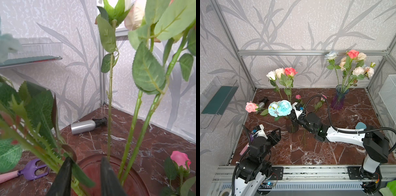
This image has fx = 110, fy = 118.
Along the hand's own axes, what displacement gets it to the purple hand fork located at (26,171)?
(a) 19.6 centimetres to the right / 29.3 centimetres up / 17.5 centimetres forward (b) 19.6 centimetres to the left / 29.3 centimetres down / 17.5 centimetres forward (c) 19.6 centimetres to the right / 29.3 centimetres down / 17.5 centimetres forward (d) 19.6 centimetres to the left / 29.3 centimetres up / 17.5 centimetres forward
b
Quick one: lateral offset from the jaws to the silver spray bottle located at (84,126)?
0.6 centimetres to the right
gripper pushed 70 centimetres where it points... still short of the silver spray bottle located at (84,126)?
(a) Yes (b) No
b
